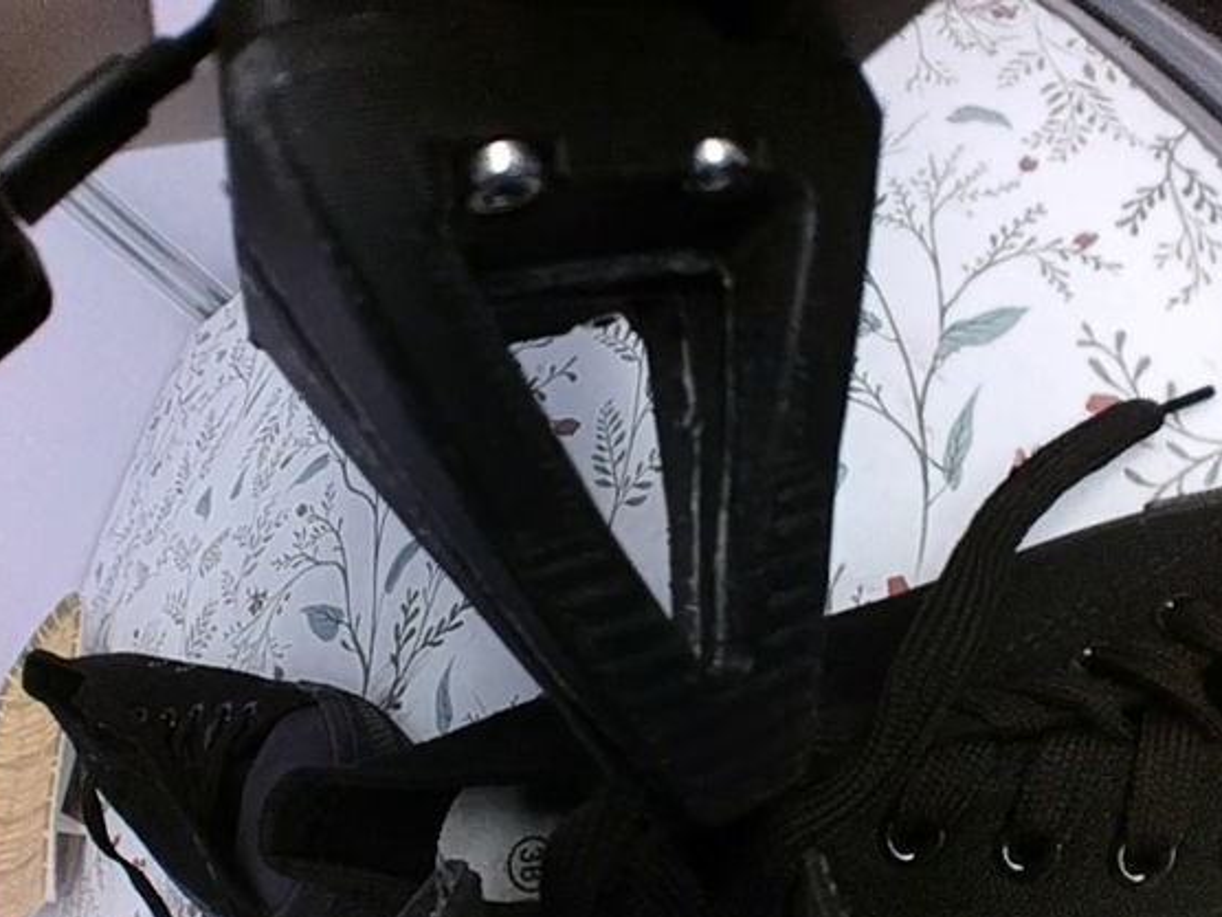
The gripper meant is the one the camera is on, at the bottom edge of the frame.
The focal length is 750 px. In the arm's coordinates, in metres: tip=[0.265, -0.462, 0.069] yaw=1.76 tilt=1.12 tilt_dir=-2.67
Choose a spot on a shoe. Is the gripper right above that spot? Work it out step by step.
Shoe: at (1075, 786)
Where the gripper would land: (646, 897)
Offset right in the image ~ 0.059 m
Offset up in the image ~ 0.008 m
Image right, in the arm's axes = (cos(yaw), sin(yaw)) = (cos(1.76), sin(1.76)) = (-0.188, 0.982)
Image up, in the arm's axes = (-sin(yaw), cos(yaw)) = (-0.982, -0.188)
Move = offset right * image right + offset up * image up = 0.059 * (-0.188, 0.982) + 0.008 * (-0.982, -0.188) = (-0.019, 0.056) m
Target = tip + move = (0.265, -0.462) + (-0.019, 0.056) = (0.246, -0.406) m
Length of the move = sqrt((-0.019)**2 + 0.056**2) = 0.059 m
Lined up (within 0.02 m)? 0.059 >= 0.02, so no
